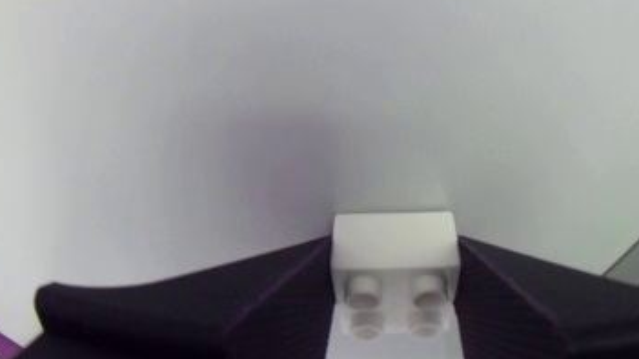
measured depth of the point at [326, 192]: 4.3 inches
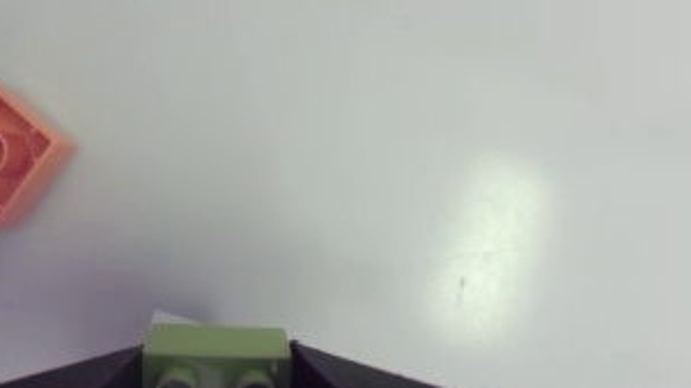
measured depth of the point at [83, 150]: 5.4 inches
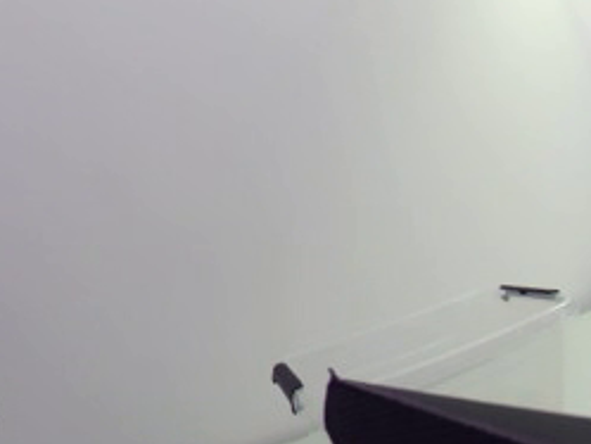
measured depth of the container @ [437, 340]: 23.9 inches
